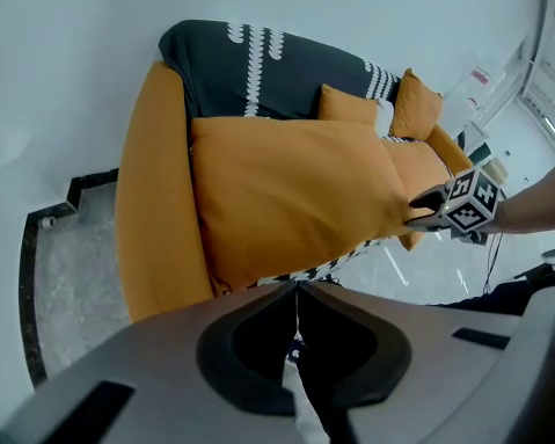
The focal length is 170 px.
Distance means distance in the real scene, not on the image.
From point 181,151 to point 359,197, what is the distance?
33.6 centimetres

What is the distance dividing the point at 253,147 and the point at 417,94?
3.239ft

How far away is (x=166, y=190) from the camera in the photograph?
0.704 feet

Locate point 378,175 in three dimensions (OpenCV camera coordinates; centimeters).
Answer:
(23.1, -10.2, 35.3)

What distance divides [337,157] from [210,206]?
26.3cm

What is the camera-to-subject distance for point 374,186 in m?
0.338

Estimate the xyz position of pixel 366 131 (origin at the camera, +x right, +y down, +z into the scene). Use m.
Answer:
(0.251, -0.251, 0.412)

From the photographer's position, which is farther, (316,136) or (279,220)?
(316,136)

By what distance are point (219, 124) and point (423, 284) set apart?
1.441m

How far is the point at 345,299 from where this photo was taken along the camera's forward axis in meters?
0.082

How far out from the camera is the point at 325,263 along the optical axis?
30.1cm

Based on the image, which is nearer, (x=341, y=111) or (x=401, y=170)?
(x=401, y=170)

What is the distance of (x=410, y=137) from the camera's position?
836 mm

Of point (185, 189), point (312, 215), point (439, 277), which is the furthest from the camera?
point (439, 277)

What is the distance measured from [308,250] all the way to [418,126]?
112.7 centimetres

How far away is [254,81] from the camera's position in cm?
46.0

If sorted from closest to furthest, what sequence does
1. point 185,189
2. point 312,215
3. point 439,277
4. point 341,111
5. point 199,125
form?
point 185,189, point 312,215, point 199,125, point 341,111, point 439,277

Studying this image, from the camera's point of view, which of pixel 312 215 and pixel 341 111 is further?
pixel 341 111

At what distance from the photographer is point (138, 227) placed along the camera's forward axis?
17.9 cm

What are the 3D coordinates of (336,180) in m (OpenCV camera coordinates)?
(0.111, -0.078, 0.311)

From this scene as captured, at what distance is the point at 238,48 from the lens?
361 mm

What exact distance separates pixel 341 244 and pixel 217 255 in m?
0.199

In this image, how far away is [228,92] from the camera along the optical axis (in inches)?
18.06
